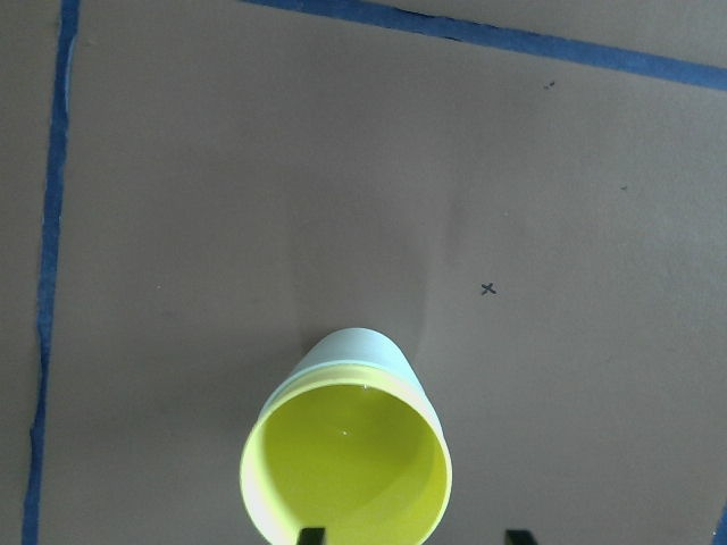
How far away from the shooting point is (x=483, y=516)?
0.996ft

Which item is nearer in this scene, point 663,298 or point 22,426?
point 663,298

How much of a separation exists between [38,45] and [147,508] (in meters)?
0.26

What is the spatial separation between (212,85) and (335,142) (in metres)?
0.07

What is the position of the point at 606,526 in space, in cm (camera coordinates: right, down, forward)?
(13.9, 14.8, 30.3)

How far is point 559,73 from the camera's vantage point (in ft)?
0.85

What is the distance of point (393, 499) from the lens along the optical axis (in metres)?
0.23

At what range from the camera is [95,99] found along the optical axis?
0.27 m

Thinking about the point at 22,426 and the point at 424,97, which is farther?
the point at 22,426

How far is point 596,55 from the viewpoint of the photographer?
0.841 ft

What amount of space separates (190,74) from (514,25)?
16.2 cm

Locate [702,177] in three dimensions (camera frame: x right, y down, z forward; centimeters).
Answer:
(17.1, -4.7, 26.6)

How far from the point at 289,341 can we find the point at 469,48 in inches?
6.97

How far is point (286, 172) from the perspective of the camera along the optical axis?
0.888ft

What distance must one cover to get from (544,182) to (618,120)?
46mm

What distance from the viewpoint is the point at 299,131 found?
0.27 metres

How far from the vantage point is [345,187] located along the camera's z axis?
0.890 ft

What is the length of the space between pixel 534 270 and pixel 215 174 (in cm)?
17.4

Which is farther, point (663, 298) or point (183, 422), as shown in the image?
point (183, 422)

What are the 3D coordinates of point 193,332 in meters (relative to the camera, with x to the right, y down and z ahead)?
(-0.094, 0.034, 0.288)

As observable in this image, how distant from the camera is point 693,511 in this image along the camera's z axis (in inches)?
11.79
